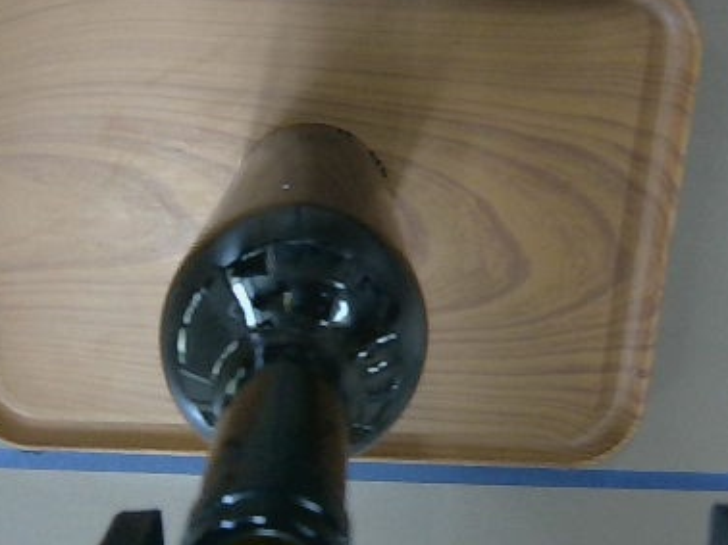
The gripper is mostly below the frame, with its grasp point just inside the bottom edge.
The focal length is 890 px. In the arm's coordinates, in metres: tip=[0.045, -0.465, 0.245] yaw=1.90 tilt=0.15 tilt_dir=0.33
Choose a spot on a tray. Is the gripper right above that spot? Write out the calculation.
Tray: pixel (114, 76)
Spot straight below the gripper: (409, 361)
Offset right in the picture ≈ -0.117 m
Offset up in the picture ≈ 0.057 m
Picture right, in the arm's axes = (cos(yaw), sin(yaw)) = (cos(1.90), sin(1.90)) = (-0.323, 0.946)
Picture up, in the arm's axes = (-sin(yaw), cos(yaw)) = (-0.946, -0.323)
Move = offset right × picture right + offset up × picture up = -0.117 × (-0.323, 0.946) + 0.057 × (-0.946, -0.323) = (-0.016, -0.129) m
Target = tip + move = (0.045, -0.465) + (-0.016, -0.129) = (0.029, -0.594) m
Length of the move = √((-0.016)² + (-0.129)²) = 0.130 m
Lined up (within 0.02 m)? 0.130 ≥ 0.02, so no
